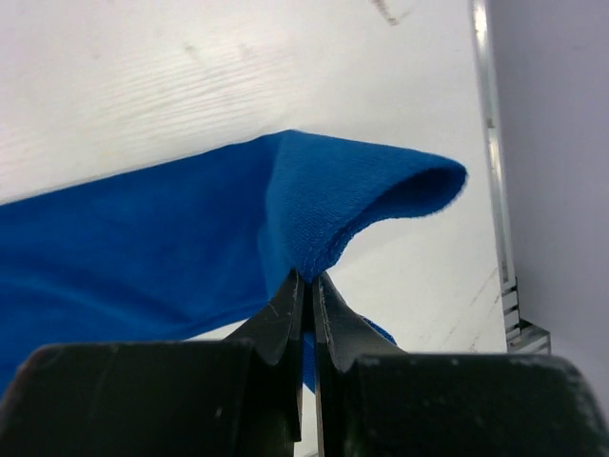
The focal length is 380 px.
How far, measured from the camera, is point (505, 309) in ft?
1.61

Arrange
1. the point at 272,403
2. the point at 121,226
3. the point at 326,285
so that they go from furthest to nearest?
the point at 121,226
the point at 326,285
the point at 272,403

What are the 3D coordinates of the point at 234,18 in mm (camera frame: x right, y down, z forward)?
(-61, -170, 293)

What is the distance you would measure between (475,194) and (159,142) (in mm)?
324

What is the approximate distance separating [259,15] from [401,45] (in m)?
0.13

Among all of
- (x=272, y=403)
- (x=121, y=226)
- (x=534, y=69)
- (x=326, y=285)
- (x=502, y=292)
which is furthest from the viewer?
(x=502, y=292)

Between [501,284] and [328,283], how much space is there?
422 millimetres

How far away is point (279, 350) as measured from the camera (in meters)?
0.07

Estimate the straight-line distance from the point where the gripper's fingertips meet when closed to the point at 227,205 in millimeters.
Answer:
193

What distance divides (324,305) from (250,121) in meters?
0.24

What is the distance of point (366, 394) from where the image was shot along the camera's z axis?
33 millimetres

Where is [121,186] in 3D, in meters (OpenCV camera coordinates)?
(-0.151, -0.038, 0.293)

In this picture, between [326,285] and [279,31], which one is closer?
[326,285]

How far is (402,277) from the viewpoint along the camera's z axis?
1.332ft

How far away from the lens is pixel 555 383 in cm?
3.2

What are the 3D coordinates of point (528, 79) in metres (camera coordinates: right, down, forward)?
(0.225, -0.161, 0.385)

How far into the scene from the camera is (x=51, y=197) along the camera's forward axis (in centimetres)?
27.9

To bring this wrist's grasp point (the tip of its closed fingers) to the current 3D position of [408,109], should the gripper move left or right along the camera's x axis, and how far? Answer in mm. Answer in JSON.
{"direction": "right", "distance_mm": 95}

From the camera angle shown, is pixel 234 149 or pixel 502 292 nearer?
pixel 234 149

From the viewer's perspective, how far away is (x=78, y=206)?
11.26 inches

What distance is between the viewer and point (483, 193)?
0.41 metres

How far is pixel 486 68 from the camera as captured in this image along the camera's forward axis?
15.08 inches

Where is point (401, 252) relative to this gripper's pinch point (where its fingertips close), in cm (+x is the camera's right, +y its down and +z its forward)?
(9.6, 0.1, 24.8)

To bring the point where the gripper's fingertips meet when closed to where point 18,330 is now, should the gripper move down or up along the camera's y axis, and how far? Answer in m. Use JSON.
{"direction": "down", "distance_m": 0.058}

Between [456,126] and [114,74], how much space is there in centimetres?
31.3

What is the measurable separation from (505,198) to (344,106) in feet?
0.80

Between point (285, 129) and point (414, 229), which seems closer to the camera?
point (285, 129)
